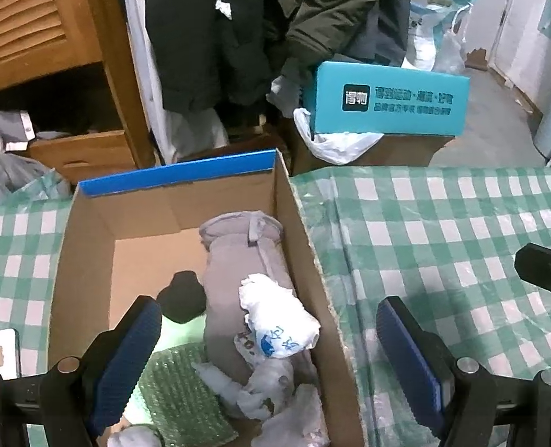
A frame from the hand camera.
Depth of the long grey garment seen at (238,268) from the viewer, in cm? Answer in JSON. Answer: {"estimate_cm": 31.1}
Checking: how far is point (19,339) from my camera right now, in cm? Answer in JSON. Answer: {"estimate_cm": 29.5}
What's the z-distance of the open cardboard box seen at (81,278) from the camera, in cm? Answer in JSON. Answer: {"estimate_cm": 27.8}
